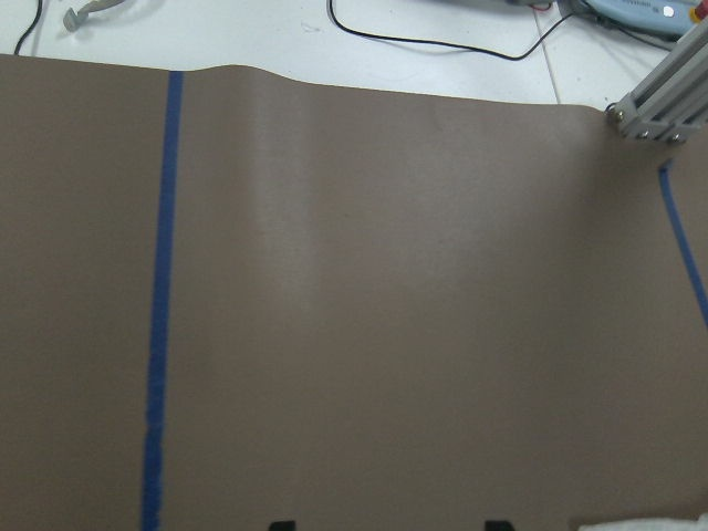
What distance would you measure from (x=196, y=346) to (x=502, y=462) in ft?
0.664

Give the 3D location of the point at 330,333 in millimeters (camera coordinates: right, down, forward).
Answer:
(-16, 42, 332)

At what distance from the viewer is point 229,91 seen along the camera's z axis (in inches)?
15.30

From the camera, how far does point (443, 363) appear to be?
339 mm

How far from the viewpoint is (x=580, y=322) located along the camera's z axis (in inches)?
14.57

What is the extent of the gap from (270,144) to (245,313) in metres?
0.131

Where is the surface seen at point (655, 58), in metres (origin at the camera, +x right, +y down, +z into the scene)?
(0.394, -0.276, 0.671)

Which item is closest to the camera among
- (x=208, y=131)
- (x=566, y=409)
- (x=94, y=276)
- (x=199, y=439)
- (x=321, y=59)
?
(x=199, y=439)

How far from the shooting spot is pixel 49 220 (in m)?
0.324

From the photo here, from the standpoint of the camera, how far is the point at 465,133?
42.0cm

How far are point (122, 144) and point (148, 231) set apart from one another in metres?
0.070

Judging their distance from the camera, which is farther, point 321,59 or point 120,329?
point 321,59

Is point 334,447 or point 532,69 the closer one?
point 334,447

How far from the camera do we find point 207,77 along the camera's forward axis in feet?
1.279

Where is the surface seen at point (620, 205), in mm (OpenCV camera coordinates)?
(218, -52, 423)

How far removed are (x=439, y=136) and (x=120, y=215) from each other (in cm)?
24.5

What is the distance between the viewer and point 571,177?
424 millimetres

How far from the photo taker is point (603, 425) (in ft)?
1.125

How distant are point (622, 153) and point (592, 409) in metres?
0.232

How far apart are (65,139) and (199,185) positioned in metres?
0.094

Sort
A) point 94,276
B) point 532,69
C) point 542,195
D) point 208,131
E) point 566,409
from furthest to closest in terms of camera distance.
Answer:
point 532,69, point 542,195, point 208,131, point 566,409, point 94,276

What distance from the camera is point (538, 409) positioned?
33.8 centimetres

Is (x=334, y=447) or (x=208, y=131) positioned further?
(x=208, y=131)
